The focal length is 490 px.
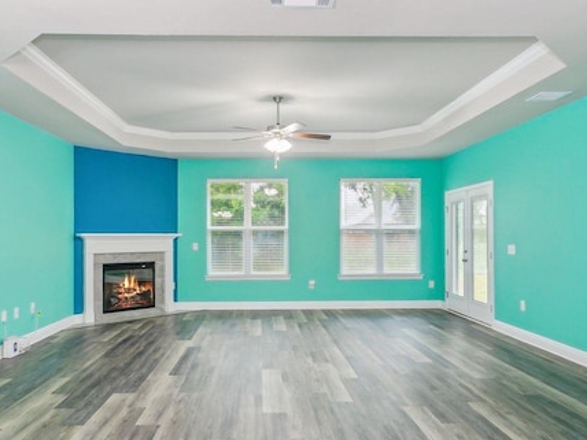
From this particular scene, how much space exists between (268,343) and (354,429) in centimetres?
276

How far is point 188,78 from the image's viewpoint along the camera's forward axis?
5.11 meters

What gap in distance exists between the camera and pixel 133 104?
20.3 feet

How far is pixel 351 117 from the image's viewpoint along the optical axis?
665 centimetres

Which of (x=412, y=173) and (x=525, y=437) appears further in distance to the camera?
(x=412, y=173)

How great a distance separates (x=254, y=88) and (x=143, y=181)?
3.55 meters

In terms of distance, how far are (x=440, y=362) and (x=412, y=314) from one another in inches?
117

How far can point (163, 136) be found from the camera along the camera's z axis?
305 inches

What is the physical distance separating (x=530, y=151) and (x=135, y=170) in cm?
594

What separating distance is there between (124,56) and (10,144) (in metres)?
2.12

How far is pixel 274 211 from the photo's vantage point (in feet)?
28.3

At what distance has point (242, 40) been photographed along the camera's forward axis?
13.2 feet

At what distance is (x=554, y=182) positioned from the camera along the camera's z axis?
5.25 metres

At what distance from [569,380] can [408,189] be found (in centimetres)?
488

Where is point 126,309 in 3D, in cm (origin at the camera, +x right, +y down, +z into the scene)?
(-262, 141, 793)

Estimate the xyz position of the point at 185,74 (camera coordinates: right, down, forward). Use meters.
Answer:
(-1.06, -1.45, 4.98)

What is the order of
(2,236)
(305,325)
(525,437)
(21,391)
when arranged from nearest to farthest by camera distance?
1. (525,437)
2. (21,391)
3. (2,236)
4. (305,325)

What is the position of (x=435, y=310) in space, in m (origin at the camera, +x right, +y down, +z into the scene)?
(2.44, 1.55, 8.16)

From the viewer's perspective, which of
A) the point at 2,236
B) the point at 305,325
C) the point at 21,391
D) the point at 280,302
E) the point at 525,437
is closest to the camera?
the point at 525,437

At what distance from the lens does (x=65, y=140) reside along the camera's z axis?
7166mm

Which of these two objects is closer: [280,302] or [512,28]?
[512,28]

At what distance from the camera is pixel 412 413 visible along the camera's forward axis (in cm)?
350

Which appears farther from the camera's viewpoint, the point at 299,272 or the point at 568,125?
the point at 299,272
